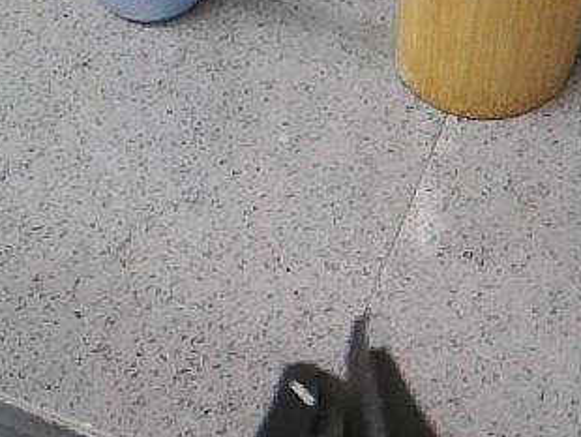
| less depth (the spot at pixel x=72, y=64 vs the spot at pixel x=493, y=426) | the spot at pixel x=493, y=426 |
| camera depth of the spot at pixel x=375, y=66 | 41.2 centimeters |
| distance camera to the spot at pixel x=493, y=235 | 36.1 centimeters |
| the spot at pixel x=338, y=113 camera distance | 39.9 centimeters |
| lens-to-spot at pixel x=237, y=96 distance | 40.9 centimeters |
